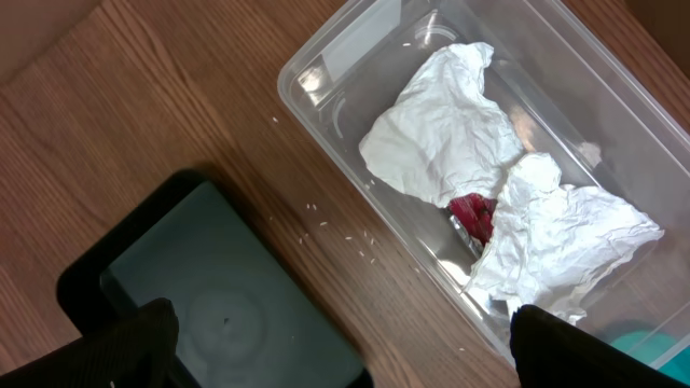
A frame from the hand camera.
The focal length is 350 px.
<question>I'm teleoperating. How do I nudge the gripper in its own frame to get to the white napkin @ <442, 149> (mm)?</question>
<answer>right by 84 / down by 26 / forward by 222</answer>
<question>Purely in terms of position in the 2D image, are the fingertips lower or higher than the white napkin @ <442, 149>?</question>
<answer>Lower</answer>
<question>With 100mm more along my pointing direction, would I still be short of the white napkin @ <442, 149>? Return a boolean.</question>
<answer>True</answer>
